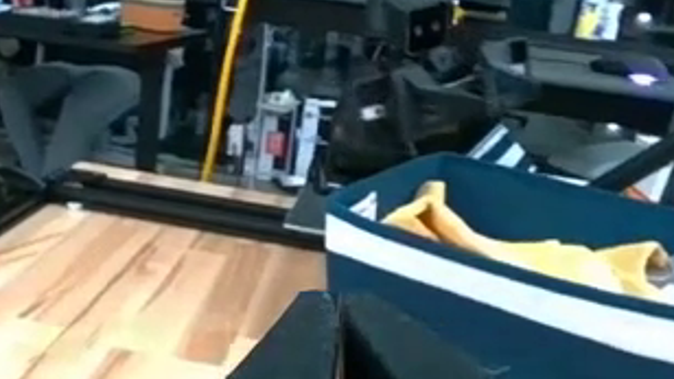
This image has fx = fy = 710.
the spot at pixel (206,202) farther than the spot at pixel (287,325) by:
81 cm
the spot at pixel (370,51)–the spot at pixel (438,224) distance:
24 cm
the spot at pixel (340,169) distance from the spot at pixel (241,255):
15 cm
the spot at pixel (305,233) depth (from camera):
85 cm
the spot at pixel (241,255) z-depth:
79 cm
depth of the spot at pixel (370,51):
70 cm
the spot at pixel (438,224) z-depth:
52 cm
